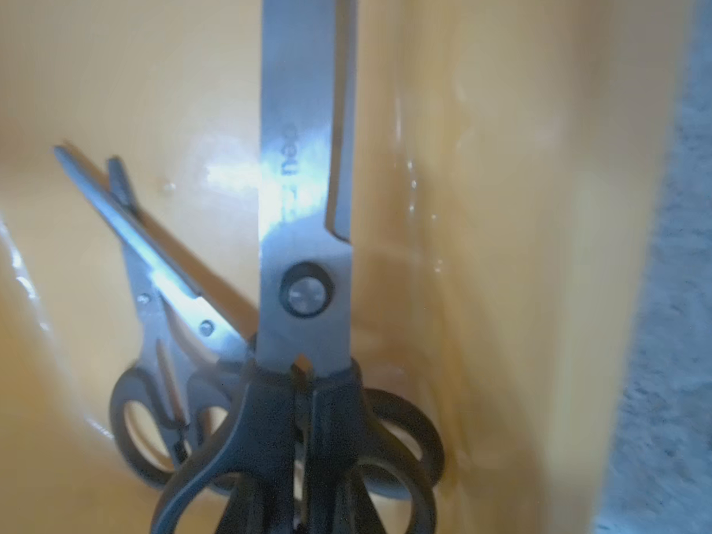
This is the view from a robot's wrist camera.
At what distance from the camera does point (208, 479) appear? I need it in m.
Its depth is about 0.078 meters.
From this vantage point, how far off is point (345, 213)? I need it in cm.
Its depth is about 7.3 centimeters.
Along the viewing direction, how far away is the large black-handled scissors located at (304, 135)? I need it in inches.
Maybe 2.7 inches.
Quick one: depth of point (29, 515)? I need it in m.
Looks like 0.118 meters.
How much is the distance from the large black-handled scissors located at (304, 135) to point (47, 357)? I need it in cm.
Roughly 13.3 centimeters in a straight line.
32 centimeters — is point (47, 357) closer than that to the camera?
yes
